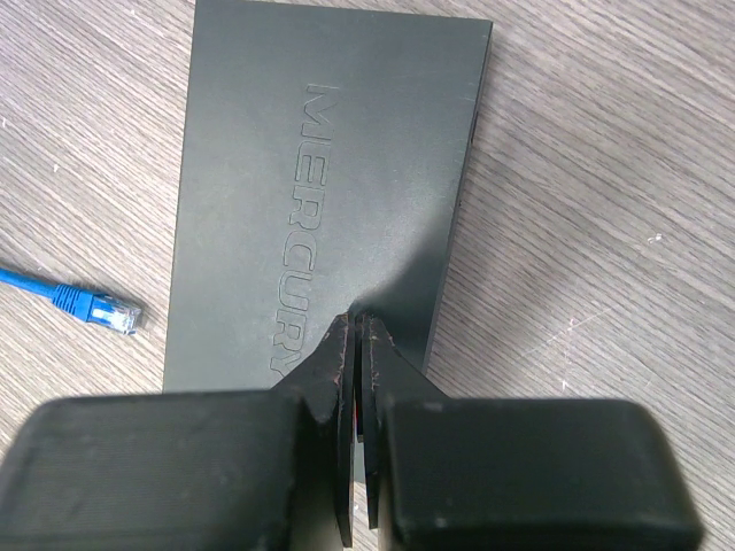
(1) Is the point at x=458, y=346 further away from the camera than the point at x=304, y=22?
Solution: Yes.
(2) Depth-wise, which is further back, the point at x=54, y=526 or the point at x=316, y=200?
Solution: The point at x=316, y=200.
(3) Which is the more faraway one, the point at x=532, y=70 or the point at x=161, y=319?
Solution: The point at x=161, y=319.
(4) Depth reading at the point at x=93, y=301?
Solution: 199 mm.
